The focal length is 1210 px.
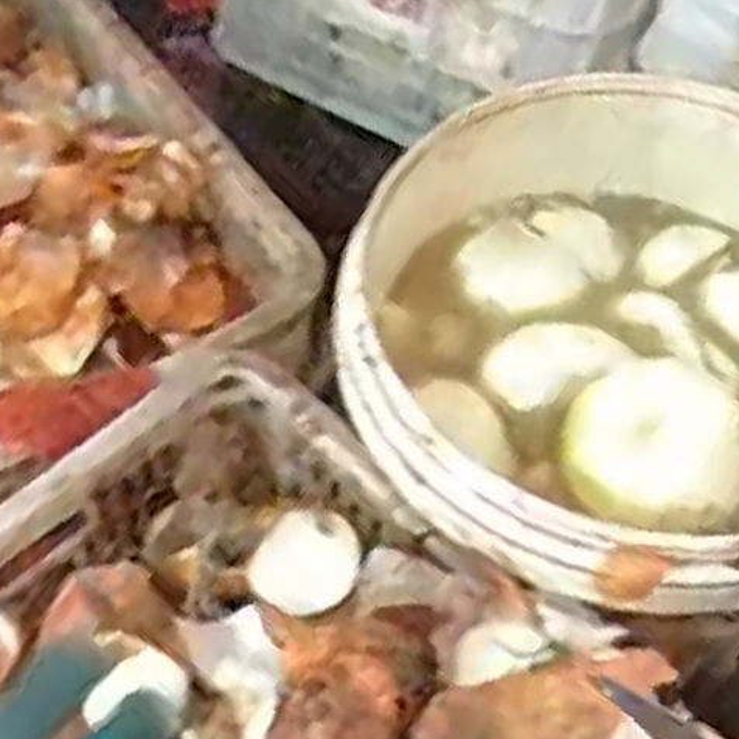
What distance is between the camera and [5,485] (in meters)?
0.69

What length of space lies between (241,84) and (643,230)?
1.506 feet

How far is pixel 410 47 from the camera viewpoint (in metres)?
0.92

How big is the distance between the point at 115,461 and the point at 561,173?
0.35m

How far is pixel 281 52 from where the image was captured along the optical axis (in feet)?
3.23

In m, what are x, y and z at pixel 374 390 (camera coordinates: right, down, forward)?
(0.002, 0.011, 0.623)

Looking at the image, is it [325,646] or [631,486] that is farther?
[631,486]

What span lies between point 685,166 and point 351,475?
298 millimetres

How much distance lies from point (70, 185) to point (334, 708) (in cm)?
42.9

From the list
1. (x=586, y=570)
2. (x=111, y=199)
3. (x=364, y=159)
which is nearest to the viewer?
(x=586, y=570)

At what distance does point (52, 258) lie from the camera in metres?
0.81

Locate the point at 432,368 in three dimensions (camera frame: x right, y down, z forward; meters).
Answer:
(0.038, 0.000, 0.755)

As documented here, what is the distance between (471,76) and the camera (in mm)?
914

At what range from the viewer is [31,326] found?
827mm

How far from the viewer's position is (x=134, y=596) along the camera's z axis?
2.108 feet

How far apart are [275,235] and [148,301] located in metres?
0.10

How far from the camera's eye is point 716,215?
78.8 centimetres

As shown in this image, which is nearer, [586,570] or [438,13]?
[586,570]

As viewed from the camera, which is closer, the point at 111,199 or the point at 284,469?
the point at 284,469

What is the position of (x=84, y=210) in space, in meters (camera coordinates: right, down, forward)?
(-0.200, -0.112, 0.832)

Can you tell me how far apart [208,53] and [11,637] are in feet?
1.90

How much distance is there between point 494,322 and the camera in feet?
2.45

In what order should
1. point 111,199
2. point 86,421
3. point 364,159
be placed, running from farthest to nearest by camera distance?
point 364,159 → point 111,199 → point 86,421
